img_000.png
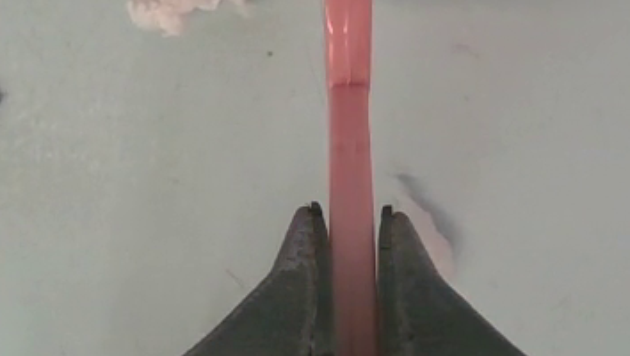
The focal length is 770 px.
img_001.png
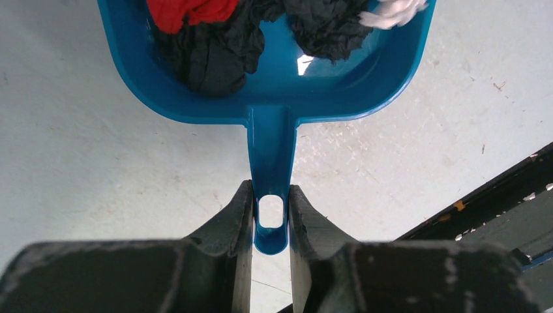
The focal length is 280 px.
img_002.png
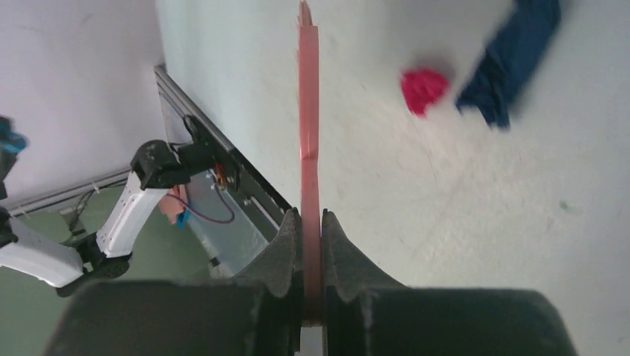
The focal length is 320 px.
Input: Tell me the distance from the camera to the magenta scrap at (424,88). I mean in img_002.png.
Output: ~245 millimeters.
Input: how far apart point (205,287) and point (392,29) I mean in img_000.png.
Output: ~148 millimeters.
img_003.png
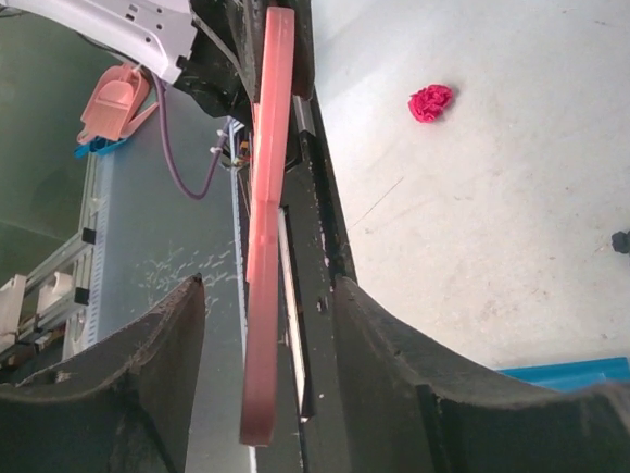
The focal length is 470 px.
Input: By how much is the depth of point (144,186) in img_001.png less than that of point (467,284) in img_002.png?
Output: 103 millimeters.
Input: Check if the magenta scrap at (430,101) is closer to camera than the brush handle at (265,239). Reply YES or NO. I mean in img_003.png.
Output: NO.
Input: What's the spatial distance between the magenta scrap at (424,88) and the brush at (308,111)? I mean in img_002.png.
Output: ~133 millimeters.
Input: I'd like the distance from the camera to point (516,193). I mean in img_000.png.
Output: ~337 millimeters.
